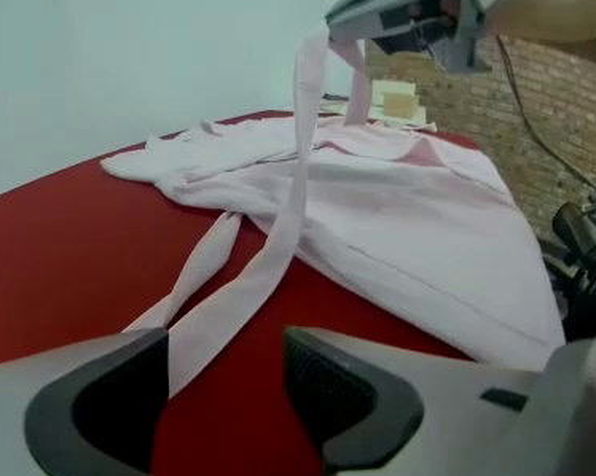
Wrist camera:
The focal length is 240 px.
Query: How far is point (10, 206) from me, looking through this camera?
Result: 21.4 cm, roughly.
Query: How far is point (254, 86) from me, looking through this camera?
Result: 85.2 cm, roughly.
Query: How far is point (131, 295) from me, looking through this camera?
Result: 14.4 cm, roughly.
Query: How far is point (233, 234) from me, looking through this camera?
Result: 20.5 cm, roughly.
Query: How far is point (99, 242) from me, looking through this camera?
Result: 18.3 cm, roughly.
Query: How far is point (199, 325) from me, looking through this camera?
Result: 13.6 cm, roughly.
